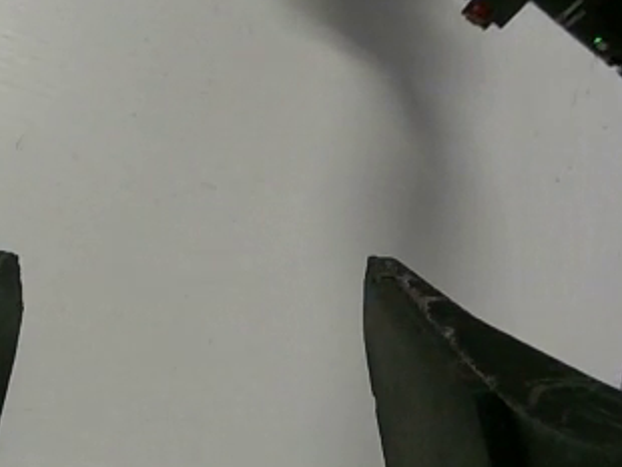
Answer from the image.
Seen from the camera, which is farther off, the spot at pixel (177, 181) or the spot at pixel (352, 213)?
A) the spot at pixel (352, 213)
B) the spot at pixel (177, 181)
A)
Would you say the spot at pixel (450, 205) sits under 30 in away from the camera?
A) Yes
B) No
A)
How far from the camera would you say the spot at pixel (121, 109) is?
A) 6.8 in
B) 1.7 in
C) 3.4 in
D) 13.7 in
D)
